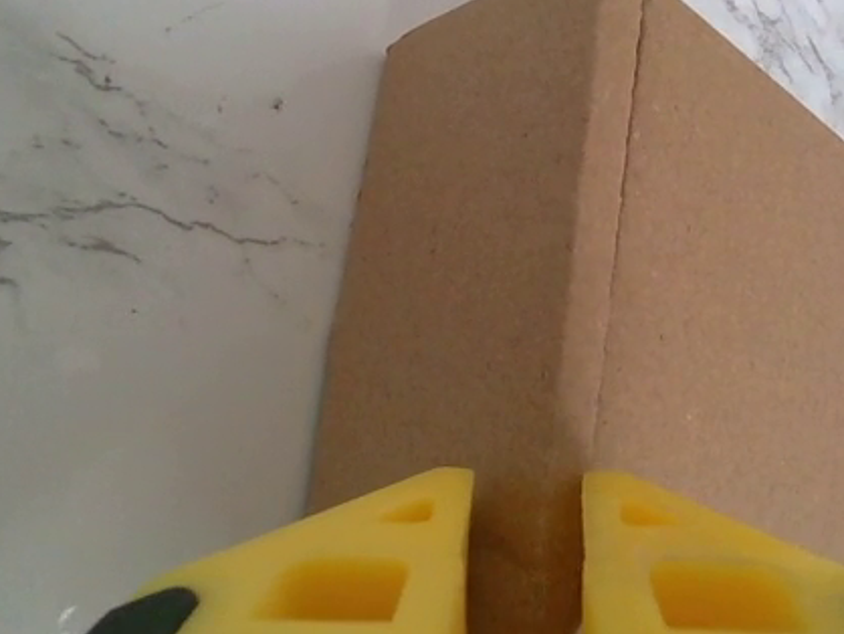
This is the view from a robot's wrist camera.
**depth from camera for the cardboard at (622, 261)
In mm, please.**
101

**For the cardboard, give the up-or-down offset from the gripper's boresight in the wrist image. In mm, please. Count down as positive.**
-24

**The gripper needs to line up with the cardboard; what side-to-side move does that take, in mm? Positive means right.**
12

